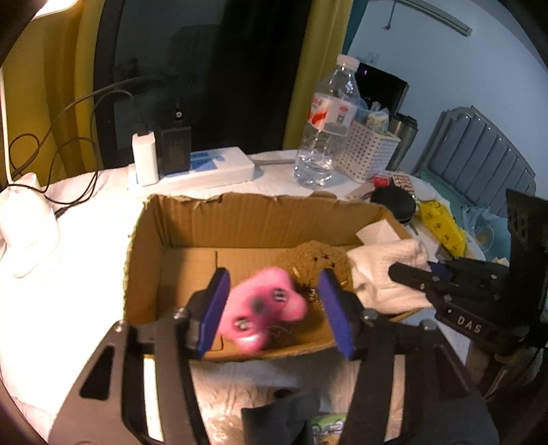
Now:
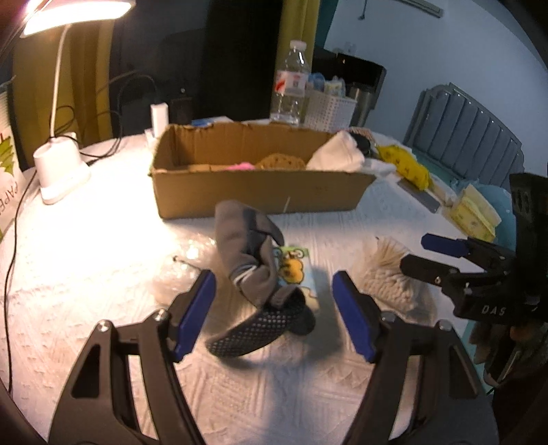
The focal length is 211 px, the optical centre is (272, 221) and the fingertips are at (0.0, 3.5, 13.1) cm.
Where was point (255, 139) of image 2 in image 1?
[285, 217]
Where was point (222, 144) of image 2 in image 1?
[235, 223]
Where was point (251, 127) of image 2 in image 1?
[281, 202]
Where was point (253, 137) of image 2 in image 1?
[282, 215]
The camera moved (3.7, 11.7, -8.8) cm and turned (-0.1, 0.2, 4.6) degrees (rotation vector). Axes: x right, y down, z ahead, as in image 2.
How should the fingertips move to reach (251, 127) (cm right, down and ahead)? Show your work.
In image 1: (281, 202)
Lens distortion: too large to triangulate
Depth ≈ 28.3 cm
Right of the camera ≈ -3.0 cm
Down from the camera ≈ -13.6 cm
From the fingertips = (right, down, depth) − fingertips = (-3.0, -13.6, 28.3) − (0.0, 3.5, 13.1) = (-3.0, -17.1, 15.2) cm
Between the fingers? no
